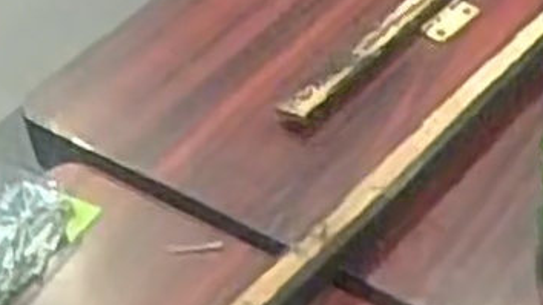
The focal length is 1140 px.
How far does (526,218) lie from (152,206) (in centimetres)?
18.0

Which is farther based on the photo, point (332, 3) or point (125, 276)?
point (332, 3)

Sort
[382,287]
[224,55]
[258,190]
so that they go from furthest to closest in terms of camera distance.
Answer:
[224,55], [258,190], [382,287]

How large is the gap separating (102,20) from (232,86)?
161.7 centimetres

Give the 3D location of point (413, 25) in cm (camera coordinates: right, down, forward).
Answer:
(7.9, -7.0, 62.5)

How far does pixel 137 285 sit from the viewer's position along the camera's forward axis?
52.3cm

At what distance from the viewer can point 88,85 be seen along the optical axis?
24.36 inches

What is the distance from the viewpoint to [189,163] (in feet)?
1.875

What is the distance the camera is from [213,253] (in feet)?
1.766

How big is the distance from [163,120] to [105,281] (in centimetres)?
10.5

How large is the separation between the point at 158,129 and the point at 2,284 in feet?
0.375

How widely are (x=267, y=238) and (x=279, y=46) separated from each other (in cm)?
13.8

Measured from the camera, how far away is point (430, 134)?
0.534 metres

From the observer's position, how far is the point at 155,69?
0.624 meters

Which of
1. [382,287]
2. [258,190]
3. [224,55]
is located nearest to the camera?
[382,287]

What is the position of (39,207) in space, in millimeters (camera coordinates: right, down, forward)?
(-113, 27, 561)

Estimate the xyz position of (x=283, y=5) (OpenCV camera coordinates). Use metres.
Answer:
(0.007, -0.086, 0.659)

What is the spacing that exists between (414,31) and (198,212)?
0.164 m

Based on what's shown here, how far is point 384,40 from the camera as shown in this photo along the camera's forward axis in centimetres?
61.2

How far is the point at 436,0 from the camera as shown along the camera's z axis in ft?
2.089

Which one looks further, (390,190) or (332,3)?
(332,3)

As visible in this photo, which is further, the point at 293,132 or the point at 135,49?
the point at 135,49

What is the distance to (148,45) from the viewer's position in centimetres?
64.1
